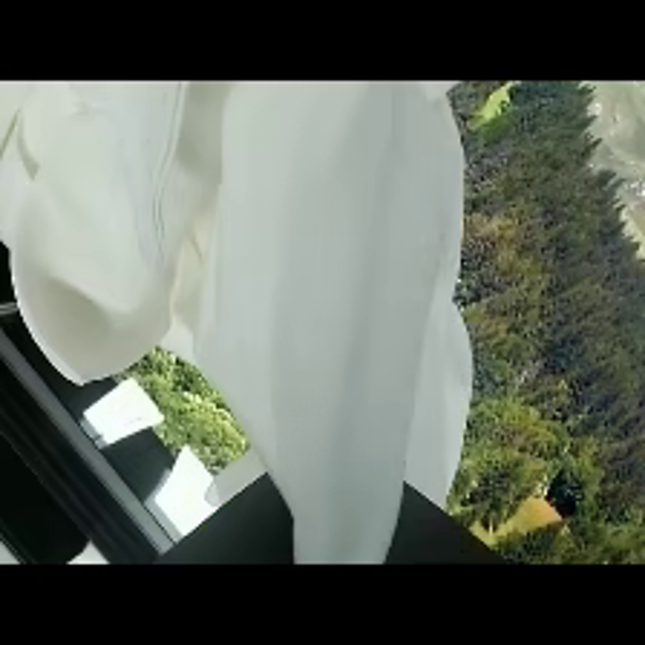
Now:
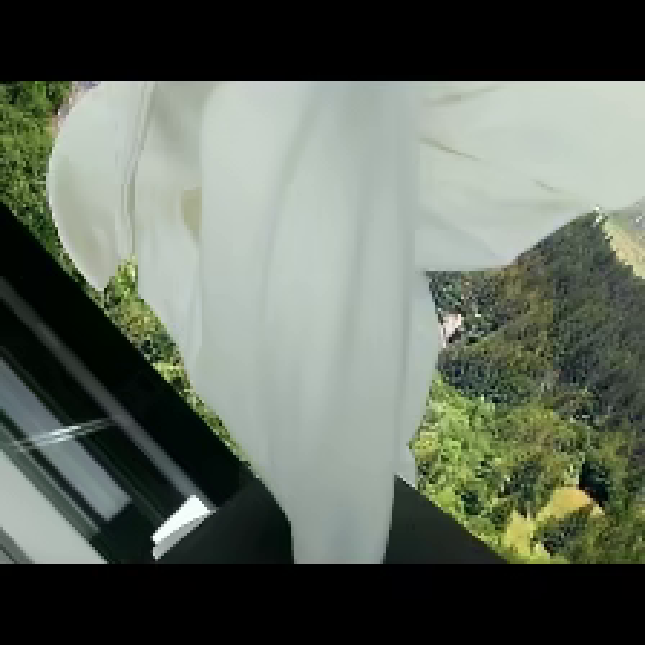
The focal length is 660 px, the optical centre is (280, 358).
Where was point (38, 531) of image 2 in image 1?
out of view
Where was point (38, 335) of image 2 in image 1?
out of view
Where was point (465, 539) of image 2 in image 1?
on the gripper
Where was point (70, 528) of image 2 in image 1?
out of view
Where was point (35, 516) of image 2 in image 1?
out of view
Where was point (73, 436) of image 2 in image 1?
out of view
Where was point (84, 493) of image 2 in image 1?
out of view
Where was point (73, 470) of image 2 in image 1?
out of view
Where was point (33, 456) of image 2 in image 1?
out of view
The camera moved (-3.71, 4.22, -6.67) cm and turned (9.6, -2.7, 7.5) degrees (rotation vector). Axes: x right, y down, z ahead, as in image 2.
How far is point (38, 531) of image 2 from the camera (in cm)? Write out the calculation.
Same point in image 1: out of view, so can't triangulate
Depth by eye ≈ 50.8 cm
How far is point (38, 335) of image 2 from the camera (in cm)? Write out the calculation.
Same point in image 1: out of view, so can't triangulate
Depth by eye ≈ 51.1 cm
